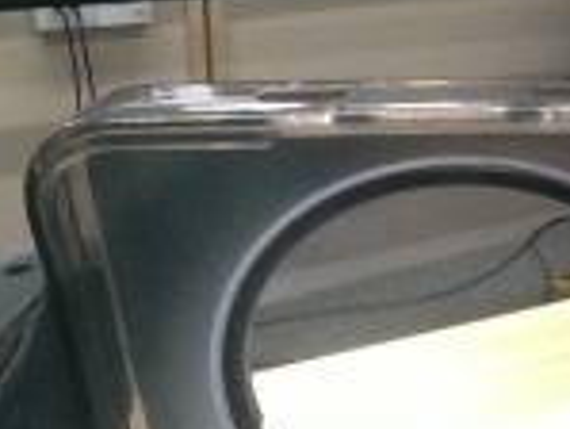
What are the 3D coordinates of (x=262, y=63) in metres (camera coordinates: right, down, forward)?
(-0.035, -0.265, 1.475)

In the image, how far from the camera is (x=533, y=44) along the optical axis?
1.679 metres

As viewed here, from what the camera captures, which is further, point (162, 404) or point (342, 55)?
point (342, 55)

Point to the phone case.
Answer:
(480, 404)

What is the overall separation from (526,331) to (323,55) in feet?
3.796

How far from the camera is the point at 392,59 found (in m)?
1.567

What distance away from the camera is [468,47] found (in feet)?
5.325

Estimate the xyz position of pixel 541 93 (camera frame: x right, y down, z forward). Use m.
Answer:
(0.022, -0.010, 0.070)

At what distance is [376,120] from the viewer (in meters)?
0.071

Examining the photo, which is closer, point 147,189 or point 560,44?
point 147,189

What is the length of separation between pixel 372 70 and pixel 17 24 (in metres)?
0.630

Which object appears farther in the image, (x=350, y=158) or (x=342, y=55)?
(x=342, y=55)

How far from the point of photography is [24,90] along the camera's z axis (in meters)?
1.313

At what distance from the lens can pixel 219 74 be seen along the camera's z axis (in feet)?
4.759

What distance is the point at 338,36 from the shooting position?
1508 mm

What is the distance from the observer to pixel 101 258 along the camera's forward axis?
78 mm
